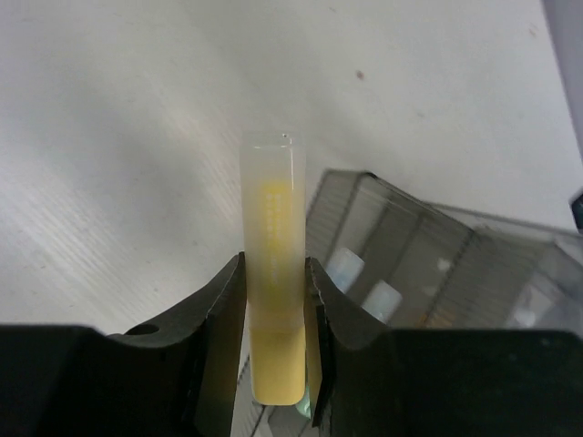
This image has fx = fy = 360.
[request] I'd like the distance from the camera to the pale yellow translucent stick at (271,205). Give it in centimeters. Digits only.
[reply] 14.2
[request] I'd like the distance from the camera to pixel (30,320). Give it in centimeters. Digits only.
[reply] 25.3
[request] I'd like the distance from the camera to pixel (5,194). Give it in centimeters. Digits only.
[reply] 23.3
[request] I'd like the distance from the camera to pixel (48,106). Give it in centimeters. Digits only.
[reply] 23.1
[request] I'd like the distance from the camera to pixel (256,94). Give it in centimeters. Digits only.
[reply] 27.9
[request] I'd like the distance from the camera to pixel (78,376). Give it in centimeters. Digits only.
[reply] 3.5
